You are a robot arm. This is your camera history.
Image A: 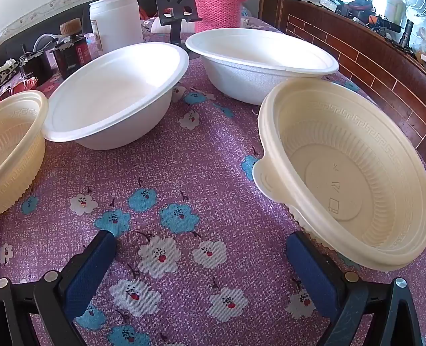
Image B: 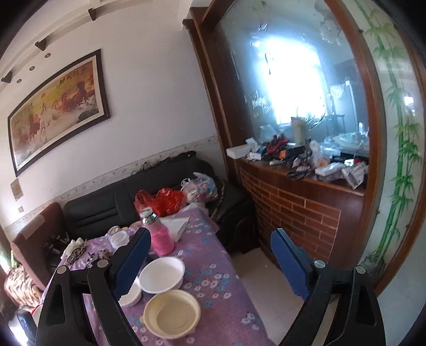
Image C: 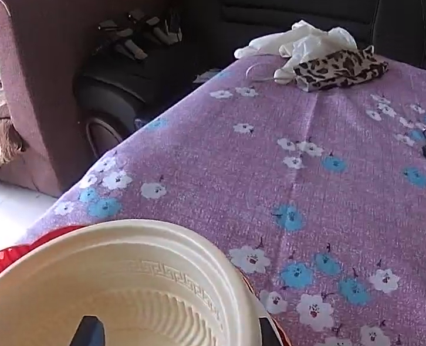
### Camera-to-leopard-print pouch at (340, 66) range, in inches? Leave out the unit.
18.4

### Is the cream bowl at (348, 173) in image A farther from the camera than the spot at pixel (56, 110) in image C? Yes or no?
No.

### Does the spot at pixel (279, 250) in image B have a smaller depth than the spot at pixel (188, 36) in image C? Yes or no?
Yes.

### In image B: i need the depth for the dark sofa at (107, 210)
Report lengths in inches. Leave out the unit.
58.1

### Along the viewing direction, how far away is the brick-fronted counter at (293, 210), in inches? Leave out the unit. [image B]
32.6

